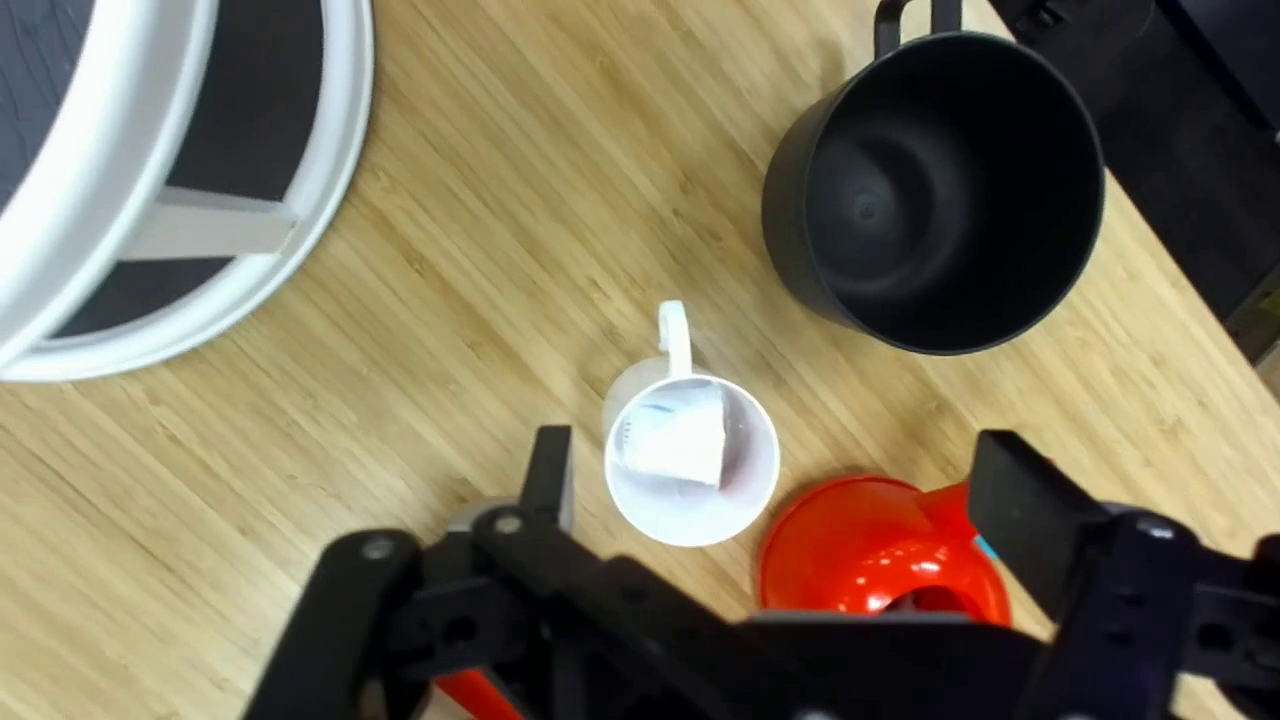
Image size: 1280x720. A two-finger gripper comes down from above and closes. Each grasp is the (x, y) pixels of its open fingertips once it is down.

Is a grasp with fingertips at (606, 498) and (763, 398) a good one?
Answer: Yes

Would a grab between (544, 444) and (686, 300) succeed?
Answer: No

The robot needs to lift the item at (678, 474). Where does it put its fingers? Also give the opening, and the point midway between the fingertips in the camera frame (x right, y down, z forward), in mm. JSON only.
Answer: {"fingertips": [[586, 472], [739, 360]], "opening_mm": 90, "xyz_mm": [11, 26, 348]}

